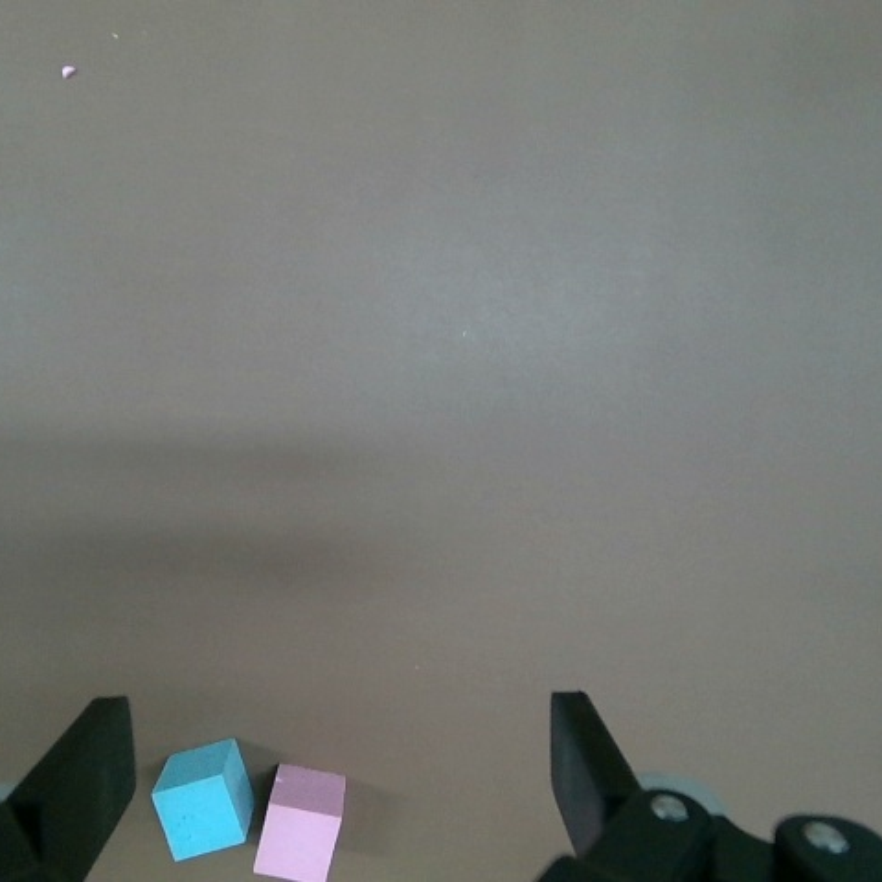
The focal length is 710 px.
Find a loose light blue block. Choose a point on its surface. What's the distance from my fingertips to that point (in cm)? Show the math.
Where the fingertips would meet: pixel (343, 702), depth ≈ 16.4 cm
Loose light blue block: pixel (201, 798), depth ≈ 55.3 cm
Ahead = object depth - fingertip depth = 55.3 - 16.4 = 38.9 cm
Right of the fingertips ≈ -13.7 cm
Down from the fingertips ≈ 21.8 cm
Distance = √(ahead² + right² + down²) = √(38.9² + (-13.7)² + 21.8²) = 46.6 cm
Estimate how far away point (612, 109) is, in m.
0.553
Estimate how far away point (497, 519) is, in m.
0.590
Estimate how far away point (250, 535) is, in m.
0.590
